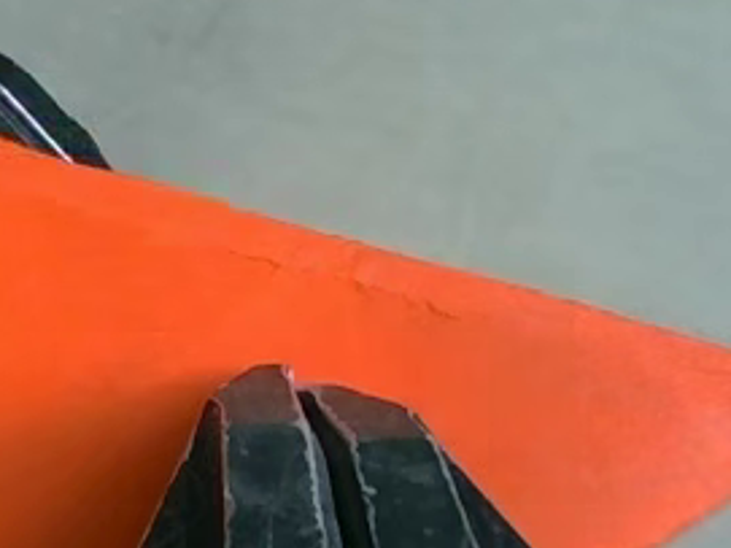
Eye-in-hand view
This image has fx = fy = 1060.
The actual distance between the point at [338, 363] and the point at [546, 117] is close to 0.07 metres.
The point at [524, 125] appears at a camera distance of 0.16 metres.
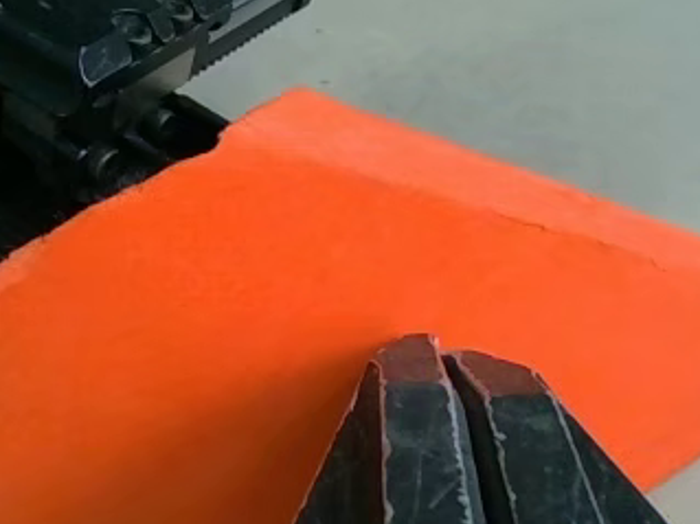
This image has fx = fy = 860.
The actual distance between the point at [240, 378] and the point at [562, 268] is close to 0.05 metres.
The point at [273, 264] appears at a camera distance of 0.11 metres.
